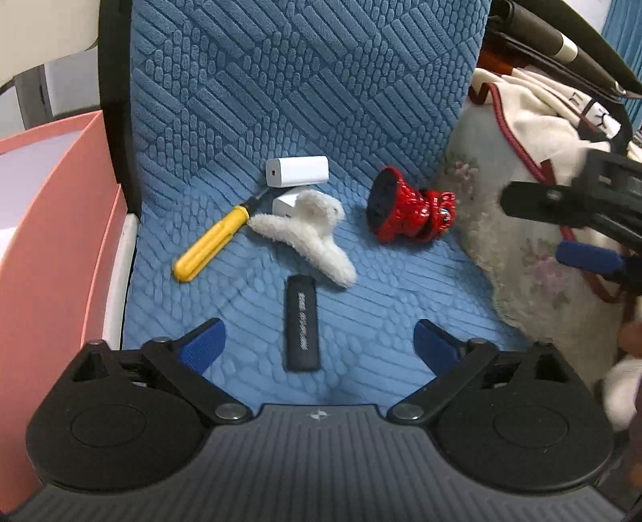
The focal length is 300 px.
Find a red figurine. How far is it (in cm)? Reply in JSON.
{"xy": [409, 215], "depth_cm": 28.3}
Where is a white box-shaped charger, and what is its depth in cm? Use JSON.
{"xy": [297, 171], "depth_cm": 28.3}
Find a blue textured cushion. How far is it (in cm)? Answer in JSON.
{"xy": [248, 100], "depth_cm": 25.2}
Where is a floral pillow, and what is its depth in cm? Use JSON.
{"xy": [533, 256], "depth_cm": 25.1}
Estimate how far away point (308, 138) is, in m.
0.301
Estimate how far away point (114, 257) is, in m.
0.231
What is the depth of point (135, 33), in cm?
16.6
